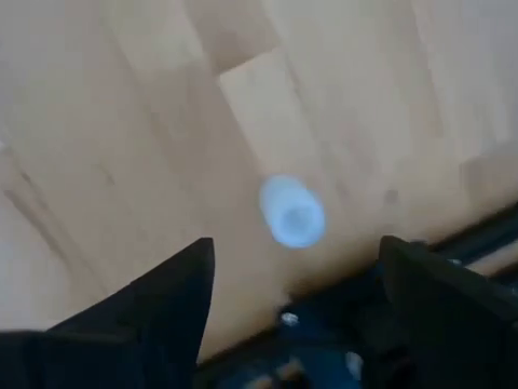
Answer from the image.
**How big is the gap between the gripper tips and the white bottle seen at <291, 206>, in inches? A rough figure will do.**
about 4 in

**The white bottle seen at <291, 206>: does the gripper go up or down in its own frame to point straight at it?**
down

